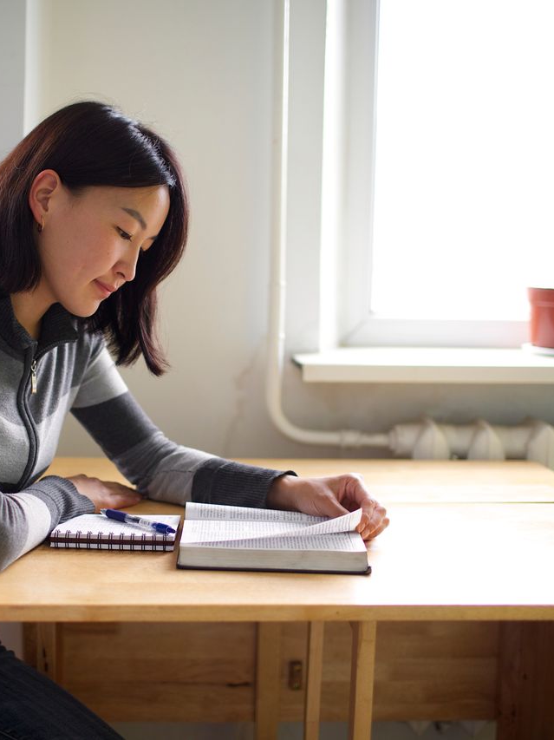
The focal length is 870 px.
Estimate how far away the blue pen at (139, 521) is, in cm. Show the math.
Edges: (101, 510), (176, 531)
Real size across the line of sight ~ 11.1 cm
Size in pixels = sqrt((176 - 101)**2 + (531 - 510)**2) = 78 px
Distance = focal length * real size / size in pixels = 870 * 11.1 / 78 = 123.8 cm
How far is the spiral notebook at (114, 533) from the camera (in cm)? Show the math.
Edges: (51, 532), (176, 533)
Real size across the line of sight ~ 16.7 cm
Size in pixels = sqrt((176 - 51)**2 + (533 - 532)**2) = 125 px
Distance = focal length * real size / size in pixels = 870 * 16.7 / 125 = 116.2 cm
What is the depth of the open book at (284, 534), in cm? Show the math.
Edges: (177, 538), (365, 545)
Real size across the line of sight ~ 23.9 cm
Size in pixels = sqrt((365 - 177)**2 + (545 - 538)**2) = 188 px
Distance = focal length * real size / size in pixels = 870 * 23.9 / 188 = 110.6 cm
